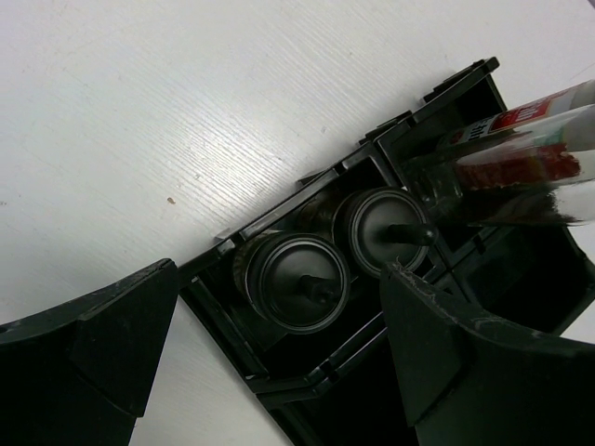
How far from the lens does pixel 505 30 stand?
405 millimetres

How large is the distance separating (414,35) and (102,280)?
374 millimetres

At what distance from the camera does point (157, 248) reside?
0.299m

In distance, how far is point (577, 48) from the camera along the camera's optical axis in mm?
436

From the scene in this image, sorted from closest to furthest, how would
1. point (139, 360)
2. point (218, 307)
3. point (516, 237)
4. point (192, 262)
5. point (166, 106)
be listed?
point (139, 360) → point (192, 262) → point (218, 307) → point (166, 106) → point (516, 237)

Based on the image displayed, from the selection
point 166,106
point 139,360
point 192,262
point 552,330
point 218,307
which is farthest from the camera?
point 552,330

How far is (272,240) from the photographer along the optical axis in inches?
8.81

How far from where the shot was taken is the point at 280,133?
1.081 feet

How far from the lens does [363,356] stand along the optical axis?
266 mm

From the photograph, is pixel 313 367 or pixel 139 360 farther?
pixel 313 367

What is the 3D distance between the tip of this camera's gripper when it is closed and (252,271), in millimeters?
76

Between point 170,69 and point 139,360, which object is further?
point 170,69

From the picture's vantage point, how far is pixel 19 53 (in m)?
0.272

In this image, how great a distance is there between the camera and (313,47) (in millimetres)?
340

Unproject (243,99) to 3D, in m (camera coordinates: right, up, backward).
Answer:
(-0.042, 0.111, -0.320)

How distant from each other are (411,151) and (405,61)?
3.75 inches

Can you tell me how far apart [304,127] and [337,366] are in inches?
8.14

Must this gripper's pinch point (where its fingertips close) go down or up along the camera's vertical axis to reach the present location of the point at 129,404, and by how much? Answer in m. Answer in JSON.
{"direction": "down", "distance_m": 0.036}

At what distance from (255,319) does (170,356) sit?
0.249 feet

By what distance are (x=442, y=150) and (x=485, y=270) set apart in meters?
0.155

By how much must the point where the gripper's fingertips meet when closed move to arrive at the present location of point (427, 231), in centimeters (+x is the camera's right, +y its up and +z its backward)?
(8.1, 1.4, -5.3)

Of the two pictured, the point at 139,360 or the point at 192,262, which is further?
the point at 192,262

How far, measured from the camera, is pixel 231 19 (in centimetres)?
31.8

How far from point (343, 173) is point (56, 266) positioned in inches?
9.04

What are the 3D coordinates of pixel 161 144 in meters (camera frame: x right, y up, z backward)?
(-0.107, 0.068, -0.300)

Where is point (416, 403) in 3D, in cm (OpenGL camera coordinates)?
(3.6, -5.1, -10.4)

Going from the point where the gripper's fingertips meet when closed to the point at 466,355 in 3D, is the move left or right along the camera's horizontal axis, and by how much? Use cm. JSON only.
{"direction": "right", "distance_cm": 4.2}
